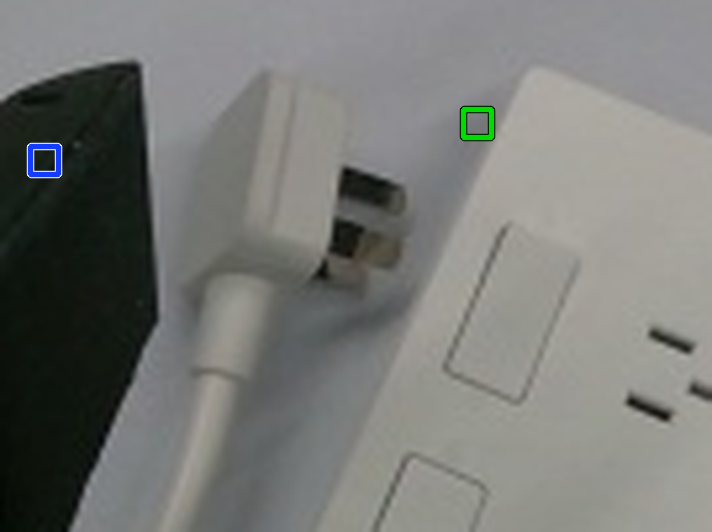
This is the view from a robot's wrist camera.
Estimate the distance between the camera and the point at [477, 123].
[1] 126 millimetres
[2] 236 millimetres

2

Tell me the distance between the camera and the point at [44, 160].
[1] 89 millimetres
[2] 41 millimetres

1

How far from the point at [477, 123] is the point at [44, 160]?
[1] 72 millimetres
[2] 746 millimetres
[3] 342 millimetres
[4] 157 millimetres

4

